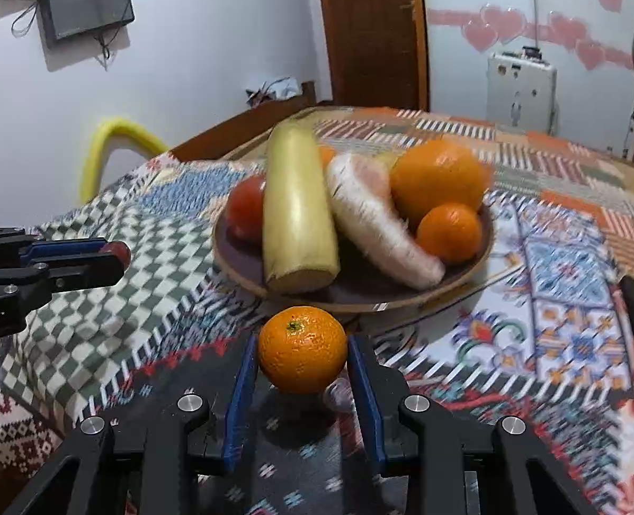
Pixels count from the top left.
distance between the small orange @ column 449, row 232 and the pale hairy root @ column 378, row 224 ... 0.04 m
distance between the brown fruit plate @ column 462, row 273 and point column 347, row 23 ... 2.87 m
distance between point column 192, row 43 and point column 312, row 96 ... 0.74 m
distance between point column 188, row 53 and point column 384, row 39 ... 1.63 m
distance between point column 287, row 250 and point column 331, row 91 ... 2.99 m
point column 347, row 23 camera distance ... 2.24 m
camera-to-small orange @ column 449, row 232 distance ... 0.16 m
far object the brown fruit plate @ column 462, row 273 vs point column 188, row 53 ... Point column 188, row 53
